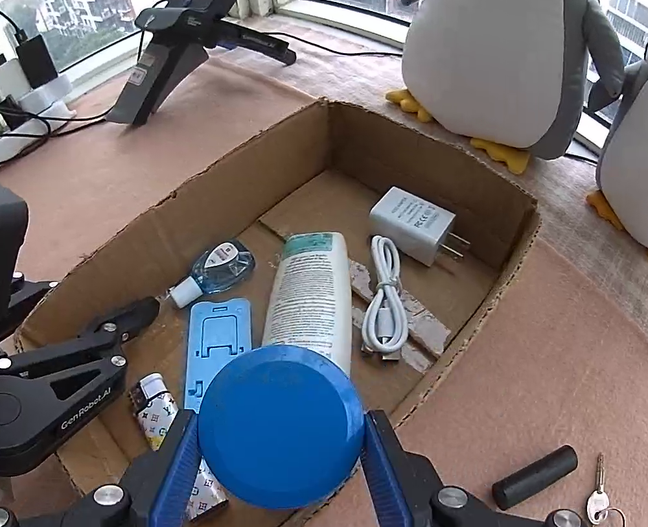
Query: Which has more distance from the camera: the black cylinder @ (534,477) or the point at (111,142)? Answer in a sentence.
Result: Seen from the camera, of the point at (111,142) and the black cylinder @ (534,477) the further one is the point at (111,142).
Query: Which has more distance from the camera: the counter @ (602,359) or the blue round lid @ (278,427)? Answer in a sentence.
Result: Seen from the camera, of the blue round lid @ (278,427) and the counter @ (602,359) the further one is the counter.
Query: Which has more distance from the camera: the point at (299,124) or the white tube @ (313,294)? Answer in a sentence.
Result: Seen from the camera, of the white tube @ (313,294) and the point at (299,124) the further one is the point at (299,124).
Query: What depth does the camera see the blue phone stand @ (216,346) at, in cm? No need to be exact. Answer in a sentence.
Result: Along the camera's viewing axis, the blue phone stand @ (216,346) is 21 centimeters out.
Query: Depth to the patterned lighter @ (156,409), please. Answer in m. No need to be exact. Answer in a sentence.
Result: Seen from the camera, the patterned lighter @ (156,409) lies at a depth of 0.18 meters.
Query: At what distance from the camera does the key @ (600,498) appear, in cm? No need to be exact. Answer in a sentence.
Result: Along the camera's viewing axis, the key @ (600,498) is 16 centimeters out.
